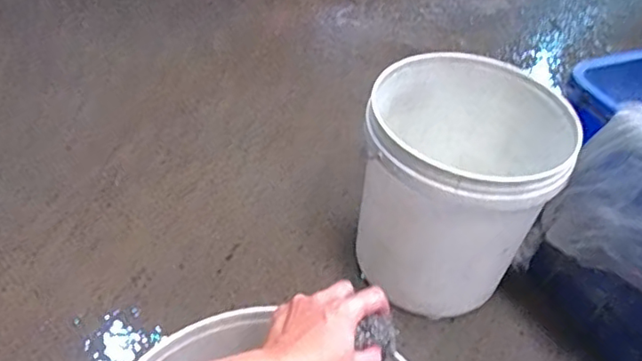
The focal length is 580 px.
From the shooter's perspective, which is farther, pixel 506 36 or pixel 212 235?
pixel 506 36

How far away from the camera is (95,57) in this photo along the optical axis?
154.6cm

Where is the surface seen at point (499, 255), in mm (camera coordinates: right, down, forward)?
(274, 116, 895)

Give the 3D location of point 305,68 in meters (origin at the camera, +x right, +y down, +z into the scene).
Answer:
(-0.042, -0.304, 1.574)

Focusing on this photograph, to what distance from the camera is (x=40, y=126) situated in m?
1.27

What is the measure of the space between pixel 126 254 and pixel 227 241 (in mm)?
177

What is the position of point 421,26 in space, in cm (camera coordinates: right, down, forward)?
(32.1, -49.0, 184.9)

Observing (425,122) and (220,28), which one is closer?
(425,122)

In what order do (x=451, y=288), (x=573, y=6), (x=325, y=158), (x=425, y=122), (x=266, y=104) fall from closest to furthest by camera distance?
(x=451, y=288) → (x=425, y=122) → (x=325, y=158) → (x=266, y=104) → (x=573, y=6)

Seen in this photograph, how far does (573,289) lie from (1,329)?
0.94 metres

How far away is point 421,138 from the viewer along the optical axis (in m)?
1.07

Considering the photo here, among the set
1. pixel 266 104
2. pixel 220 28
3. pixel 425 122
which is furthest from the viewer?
pixel 220 28

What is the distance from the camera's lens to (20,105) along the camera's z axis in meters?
1.34

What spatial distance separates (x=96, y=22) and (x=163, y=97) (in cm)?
46.0

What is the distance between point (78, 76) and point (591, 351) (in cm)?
130.1

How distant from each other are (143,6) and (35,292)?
1054mm

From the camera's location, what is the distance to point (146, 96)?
4.636 ft

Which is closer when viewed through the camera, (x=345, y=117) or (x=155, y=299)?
(x=155, y=299)

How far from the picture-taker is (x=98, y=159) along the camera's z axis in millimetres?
1207

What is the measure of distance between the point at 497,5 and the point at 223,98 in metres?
1.17

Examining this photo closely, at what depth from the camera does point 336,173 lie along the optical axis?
125.1cm

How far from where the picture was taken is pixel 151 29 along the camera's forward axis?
5.433 feet

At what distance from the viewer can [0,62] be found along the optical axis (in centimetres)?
148.4
